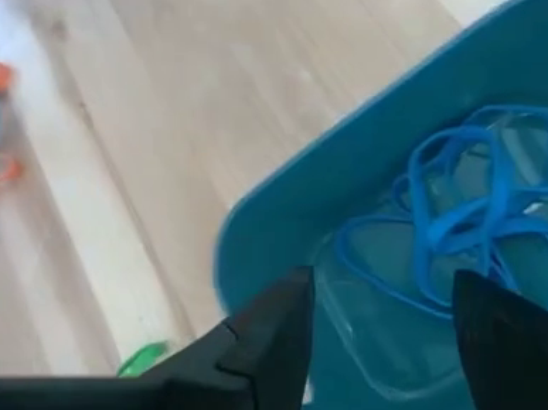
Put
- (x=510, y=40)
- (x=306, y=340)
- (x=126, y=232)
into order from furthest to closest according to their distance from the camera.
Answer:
(x=126, y=232)
(x=510, y=40)
(x=306, y=340)

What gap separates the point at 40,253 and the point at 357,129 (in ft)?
0.739

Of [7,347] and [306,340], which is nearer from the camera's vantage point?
[306,340]

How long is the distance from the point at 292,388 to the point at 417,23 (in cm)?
17.7

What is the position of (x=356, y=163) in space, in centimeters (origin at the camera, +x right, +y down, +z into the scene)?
(3.0, -1.5, 16.6)

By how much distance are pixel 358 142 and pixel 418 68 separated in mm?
32

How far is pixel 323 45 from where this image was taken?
0.222 meters

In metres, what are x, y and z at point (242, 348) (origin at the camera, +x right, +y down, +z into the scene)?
(-0.004, 0.021, 0.067)

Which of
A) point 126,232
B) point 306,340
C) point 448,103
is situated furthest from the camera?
point 126,232

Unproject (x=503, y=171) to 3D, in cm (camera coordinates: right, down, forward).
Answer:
(8.2, -1.2, 15.3)

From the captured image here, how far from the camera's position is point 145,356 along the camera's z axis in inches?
9.60

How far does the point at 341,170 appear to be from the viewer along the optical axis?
6.51 inches

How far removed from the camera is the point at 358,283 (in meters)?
0.194

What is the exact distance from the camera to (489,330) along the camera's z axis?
0.079m

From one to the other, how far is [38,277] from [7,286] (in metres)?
0.027

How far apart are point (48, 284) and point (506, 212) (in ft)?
0.831

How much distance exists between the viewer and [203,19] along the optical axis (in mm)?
260

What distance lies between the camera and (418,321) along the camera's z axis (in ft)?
0.591

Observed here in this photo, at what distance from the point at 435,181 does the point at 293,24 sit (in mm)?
111

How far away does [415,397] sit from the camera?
0.173 meters

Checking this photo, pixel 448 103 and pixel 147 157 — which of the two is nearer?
pixel 448 103

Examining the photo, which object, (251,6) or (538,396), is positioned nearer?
(538,396)

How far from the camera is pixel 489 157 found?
6.73 inches
